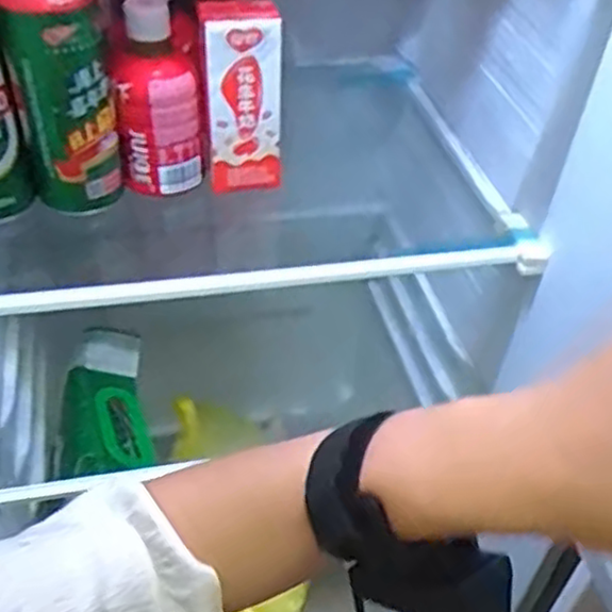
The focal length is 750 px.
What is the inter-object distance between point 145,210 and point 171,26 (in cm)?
13.8

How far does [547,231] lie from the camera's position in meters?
0.570

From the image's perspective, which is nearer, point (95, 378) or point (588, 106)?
point (588, 106)

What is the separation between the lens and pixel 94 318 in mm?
771

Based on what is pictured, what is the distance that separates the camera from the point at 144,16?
57.7 centimetres

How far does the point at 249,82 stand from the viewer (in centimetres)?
59.9

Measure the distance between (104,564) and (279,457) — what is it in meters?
0.088

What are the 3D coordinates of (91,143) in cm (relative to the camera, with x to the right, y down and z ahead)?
(-15.7, -11.7, 57.5)

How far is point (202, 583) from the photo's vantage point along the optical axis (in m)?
0.320

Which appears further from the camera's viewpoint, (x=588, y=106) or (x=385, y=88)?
(x=385, y=88)

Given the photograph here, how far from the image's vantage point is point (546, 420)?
238 mm

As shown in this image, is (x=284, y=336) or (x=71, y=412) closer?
(x=71, y=412)

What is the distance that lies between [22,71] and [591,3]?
374 mm

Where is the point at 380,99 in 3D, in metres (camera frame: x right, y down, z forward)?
(0.085, -0.230, 0.884)

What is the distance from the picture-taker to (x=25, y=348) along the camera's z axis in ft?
2.523

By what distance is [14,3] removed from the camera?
0.516 meters

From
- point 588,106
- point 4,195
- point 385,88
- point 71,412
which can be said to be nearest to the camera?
point 588,106

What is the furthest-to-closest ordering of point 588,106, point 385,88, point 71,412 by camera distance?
point 385,88
point 71,412
point 588,106

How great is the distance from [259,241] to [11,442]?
0.363 m

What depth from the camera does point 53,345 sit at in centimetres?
77.6

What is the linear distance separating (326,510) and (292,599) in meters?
0.645

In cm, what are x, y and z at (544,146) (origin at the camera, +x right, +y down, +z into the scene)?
(17.9, -11.8, 57.7)

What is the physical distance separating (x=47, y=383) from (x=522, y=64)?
548mm
